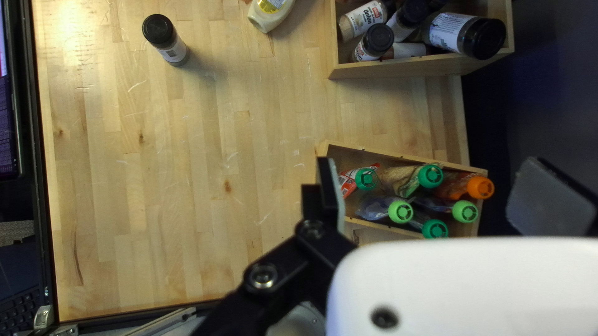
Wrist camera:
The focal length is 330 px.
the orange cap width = 3.6 cm
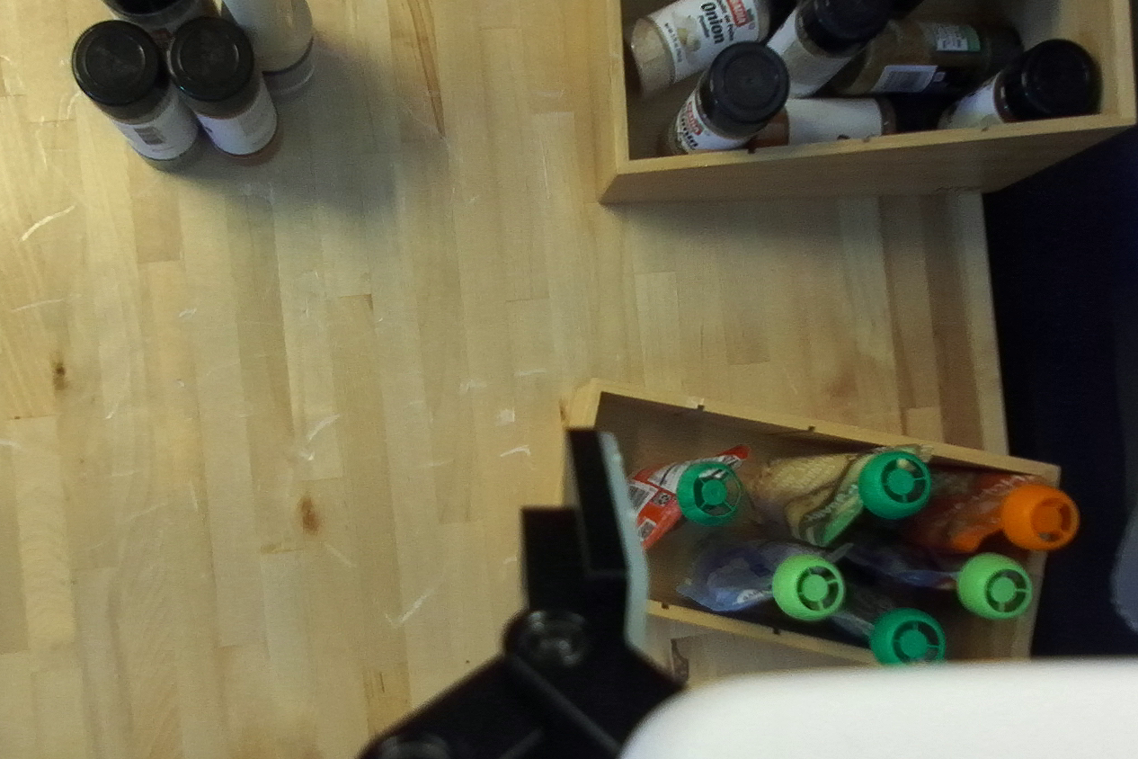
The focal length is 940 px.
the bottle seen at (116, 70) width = 3.7 cm
